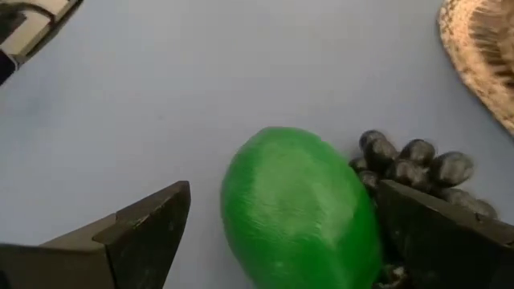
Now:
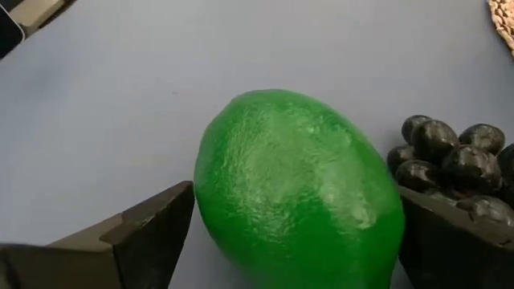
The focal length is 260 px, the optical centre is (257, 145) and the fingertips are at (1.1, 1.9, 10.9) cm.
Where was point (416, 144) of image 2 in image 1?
[366, 157]
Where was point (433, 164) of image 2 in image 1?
[379, 175]
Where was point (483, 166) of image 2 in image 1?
[413, 177]
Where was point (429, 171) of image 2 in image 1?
[375, 180]
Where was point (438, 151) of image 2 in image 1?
[383, 163]
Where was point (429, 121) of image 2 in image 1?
[376, 139]
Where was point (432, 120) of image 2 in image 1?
[379, 138]
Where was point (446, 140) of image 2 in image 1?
[388, 155]
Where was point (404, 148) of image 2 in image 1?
[360, 160]
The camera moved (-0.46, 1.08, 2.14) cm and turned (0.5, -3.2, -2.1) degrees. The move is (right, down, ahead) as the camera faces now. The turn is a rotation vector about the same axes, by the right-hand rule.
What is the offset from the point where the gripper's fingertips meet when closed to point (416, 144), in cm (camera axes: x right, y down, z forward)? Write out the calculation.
Same point in image 1: (366, 157)
Lens distortion: small
Corrected for the turn = (366, 157) rotated by (-0.5, 3.2, 2.1) degrees = (383, 164)
Disparity in x = 383 − 416 = -33 px
Pixels from centre = 383 − 257 = 126 px
Depth = (focal length × move right − pixels from centre × move ahead) / disparity = (260 × (-0.46) − 126 × 2.14) / (-33) = (-119.6 − 269.64) / (-33) = -389.24 / (-33) = 11.8 cm
Right of the camera = (x − centre x) × depth / focal length = (416 − 257) × 11.8 / 260 = 7.2 cm
Down from the camera = (y − centre y) × depth / focal length = (144 − 145) × 11.8 / 260 = 0.0 cm
From the fingertips = (right, down, depth) − fingertips = (7.2, 0.0, 11.8) − (1.1, 1.9, 10.9) = (6.1, -1.9, 0.9) cm
Between the fingers? no
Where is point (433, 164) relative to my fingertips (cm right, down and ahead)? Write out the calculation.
Same point in image 1: (379, 175)
Lens distortion: small
Corrected for the turn = (379, 175) rotated by (-0.5, 3.2, 2.1) degrees = (396, 183)
Disparity in x = 396 − 433 = -37 px
Pixels from centre = 396 − 257 = 139 px
Depth = (focal length × move right − pixels from centre × move ahead) / disparity = (260 × (-0.46) − 139 × 2.14) / (-37) = (-119.6 − 297.46) / (-37) = -417.06 / (-37) = 11.3 cm
Right of the camera = (x − centre x) × depth / focal length = (433 − 257) × 11.3 / 260 = 7.6 cm
Down from the camera = (y − centre y) × depth / focal length = (164 − 145) × 11.3 / 260 = 0.8 cm
From the fingertips = (right, down, depth) − fingertips = (7.6, 0.8, 11.3) − (1.1, 1.9, 10.9) = (6.5, -1.1, 0.4) cm
Between the fingers? no
